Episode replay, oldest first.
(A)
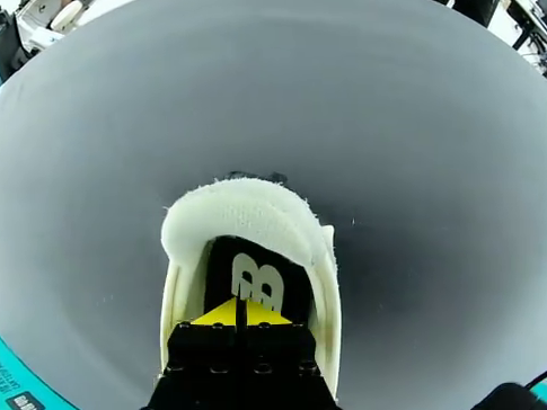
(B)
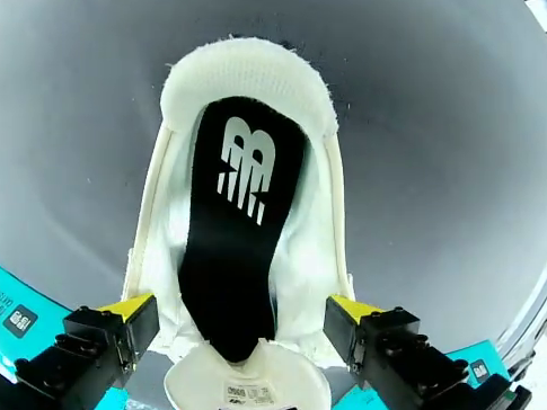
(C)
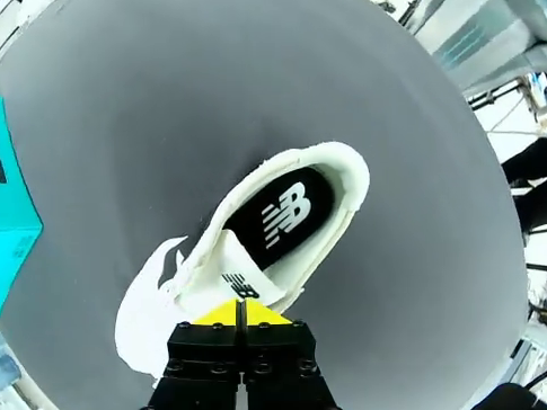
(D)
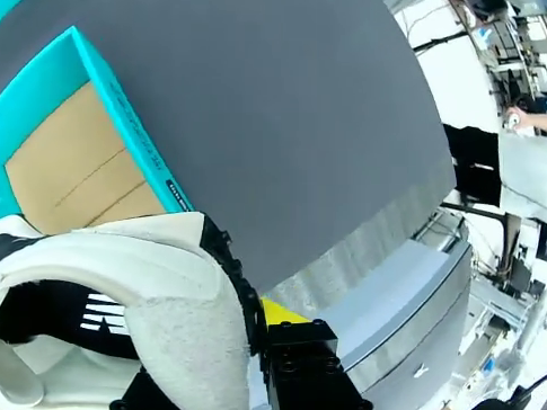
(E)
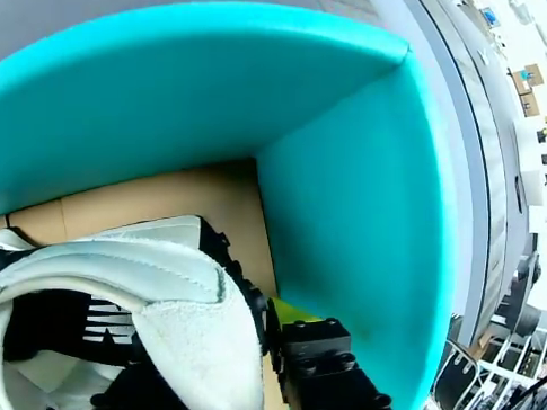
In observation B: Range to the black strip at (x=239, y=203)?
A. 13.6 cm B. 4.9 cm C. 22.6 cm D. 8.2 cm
A. 13.6 cm
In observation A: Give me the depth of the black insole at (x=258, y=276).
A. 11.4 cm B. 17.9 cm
A. 11.4 cm
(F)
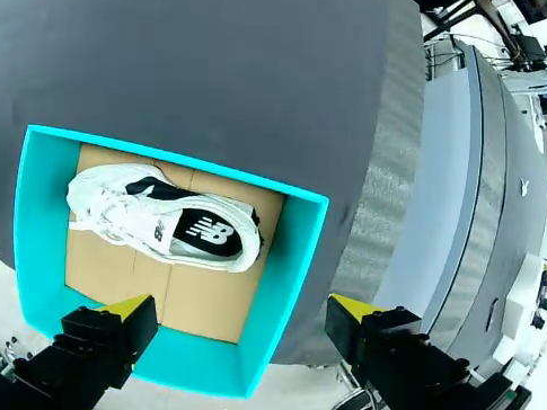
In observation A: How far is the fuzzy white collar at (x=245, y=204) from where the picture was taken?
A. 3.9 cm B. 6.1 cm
B. 6.1 cm
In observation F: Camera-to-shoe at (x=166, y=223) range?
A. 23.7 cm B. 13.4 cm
A. 23.7 cm
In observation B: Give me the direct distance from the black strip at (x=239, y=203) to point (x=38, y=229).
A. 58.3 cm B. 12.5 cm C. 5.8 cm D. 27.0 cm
D. 27.0 cm
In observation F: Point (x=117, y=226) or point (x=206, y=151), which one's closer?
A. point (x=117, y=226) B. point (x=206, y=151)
A. point (x=117, y=226)
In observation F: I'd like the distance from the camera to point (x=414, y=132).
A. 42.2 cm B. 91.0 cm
A. 42.2 cm
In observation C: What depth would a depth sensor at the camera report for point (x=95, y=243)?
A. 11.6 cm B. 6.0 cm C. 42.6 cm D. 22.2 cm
D. 22.2 cm
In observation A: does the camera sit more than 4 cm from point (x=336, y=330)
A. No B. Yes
B. Yes
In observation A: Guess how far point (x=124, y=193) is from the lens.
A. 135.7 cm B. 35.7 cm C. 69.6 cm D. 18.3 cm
D. 18.3 cm
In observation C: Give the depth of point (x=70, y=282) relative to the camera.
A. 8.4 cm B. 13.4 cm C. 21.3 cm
C. 21.3 cm
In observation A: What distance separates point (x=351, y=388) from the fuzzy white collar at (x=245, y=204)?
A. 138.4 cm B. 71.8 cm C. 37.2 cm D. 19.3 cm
D. 19.3 cm
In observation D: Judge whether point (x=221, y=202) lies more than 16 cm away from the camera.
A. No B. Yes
B. Yes
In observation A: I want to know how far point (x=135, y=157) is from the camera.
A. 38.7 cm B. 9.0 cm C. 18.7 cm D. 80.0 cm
C. 18.7 cm
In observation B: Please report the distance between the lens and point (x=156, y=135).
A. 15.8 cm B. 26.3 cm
A. 15.8 cm
